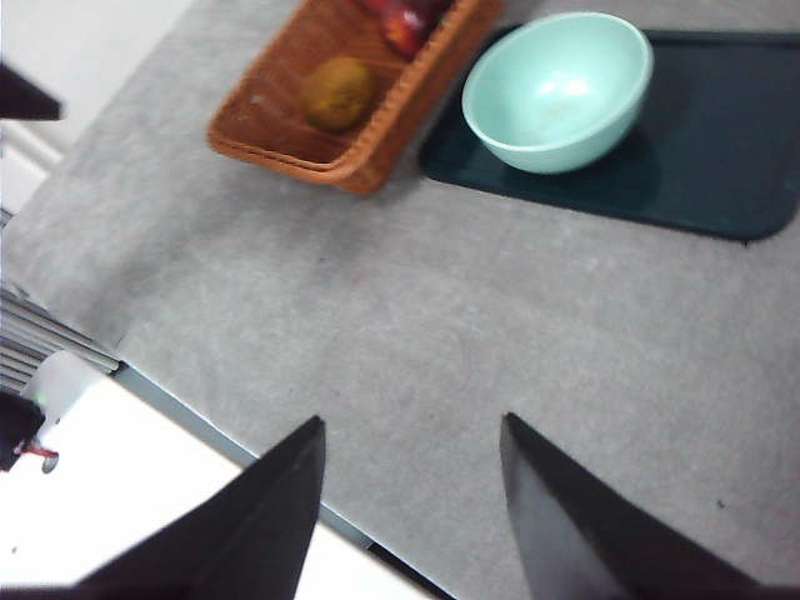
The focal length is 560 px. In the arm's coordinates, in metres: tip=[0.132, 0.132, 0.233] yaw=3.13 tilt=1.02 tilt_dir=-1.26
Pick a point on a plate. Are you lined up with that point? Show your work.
Plate: pixel (725, 164)
Spot straight below the gripper: (597, 566)
Error right in the image ≈ 0.116 m
Error up in the image ≈ 0.222 m
Image right, in the arm's axes = (cos(yaw), sin(yaw)) = (cos(3.13), sin(3.13)) = (-1.000, 0.012)
Image up, in the arm's axes = (-sin(yaw), cos(yaw)) = (-0.012, -1.000)
Move = error right × image right + error up × image up = 0.116 × (-1.000, 0.012) + 0.222 × (-0.012, -1.000) = (-0.119, -0.221) m
New position = tip + move = (0.132, 0.132) + (-0.119, -0.221) = (0.013, -0.089) m
Length of the move = √((-0.119)² + (-0.221)²) = 0.251 m
Lined up (within 0.02 m)? 0.251 ≥ 0.02, so no
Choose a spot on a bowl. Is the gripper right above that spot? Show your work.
Bowl: pixel (559, 88)
Spot straight below the gripper: (597, 566)
Error right in the image ≈ 0.030 m (measured parallel to the ground, though from here the point appears left of the landing spot)
Error up in the image ≈ 0.322 m
Image right, in the arm's axes = (cos(yaw), sin(yaw)) = (cos(3.13), sin(3.13)) = (-1.000, 0.012)
Image up, in the arm's axes = (-sin(yaw), cos(yaw)) = (-0.012, -1.000)
Move = error right × image right + error up × image up = 0.030 × (-1.000, 0.012) + 0.322 × (-0.012, -1.000) = (-0.034, -0.322) m
New position = tip + move = (0.132, 0.132) + (-0.034, -0.322) = (0.098, -0.190) m
Length of the move = √((-0.034)² + (-0.322)²) = 0.324 m
Lined up (within 0.02 m)? 0.324 ≥ 0.02, so no
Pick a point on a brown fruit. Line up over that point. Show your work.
Brown fruit: pixel (339, 91)
Spot straight below the gripper: (597, 566)
Error right in the image ≈ -0.141 m
Error up in the image ≈ 0.364 m
Image right, in the arm's axes = (cos(yaw), sin(yaw)) = (cos(3.13), sin(3.13)) = (-1.000, 0.012)
Image up, in the arm's axes = (-sin(yaw), cos(yaw)) = (-0.012, -1.000)
Move = error right × image right + error up × image up = -0.141 × (-1.000, 0.012) + 0.364 × (-0.012, -1.000) = (0.137, -0.366) m
New position = tip + move = (0.132, 0.132) + (0.137, -0.366) = (0.269, -0.234) m
Length of the move = √(0.137² + (-0.366)²) = 0.391 m
Lined up before moving (within 0.02 m)? 0.391 ≥ 0.02, so no
